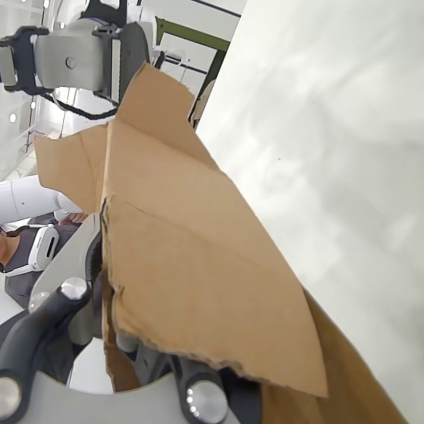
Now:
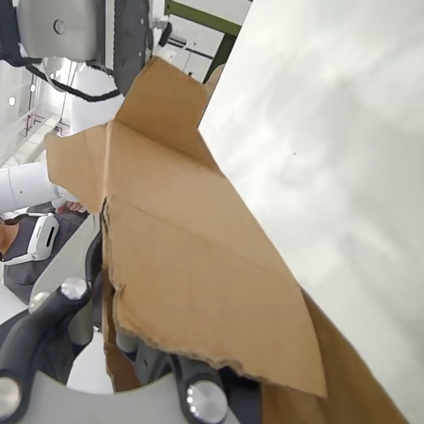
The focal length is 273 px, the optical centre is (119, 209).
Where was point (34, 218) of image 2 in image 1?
[35, 230]
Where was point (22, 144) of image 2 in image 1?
[23, 160]
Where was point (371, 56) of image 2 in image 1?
[343, 66]
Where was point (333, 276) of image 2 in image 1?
[316, 269]
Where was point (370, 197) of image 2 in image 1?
[346, 194]
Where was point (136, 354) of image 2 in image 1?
on the gripper
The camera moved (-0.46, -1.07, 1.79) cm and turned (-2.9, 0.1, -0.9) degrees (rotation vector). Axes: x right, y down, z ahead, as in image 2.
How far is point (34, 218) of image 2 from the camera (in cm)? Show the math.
Match in image 1: (35, 230)
Lens distortion: small
Corrected for the turn = (35, 230) rotated by (2.9, -0.1, 0.9) degrees = (34, 215)
Shift in y = 215 − 218 = -3 px, too small to triangulate
Depth by eye ≈ 97.3 cm
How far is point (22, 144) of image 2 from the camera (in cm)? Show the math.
Match in image 1: (23, 160)
Lens distortion: small
Corrected for the turn = (23, 160) rotated by (2.9, -0.1, 0.9) degrees = (22, 144)
Shift in x = 22 − 22 = 0 px, too small to triangulate
Depth by eye ≈ 654.4 cm
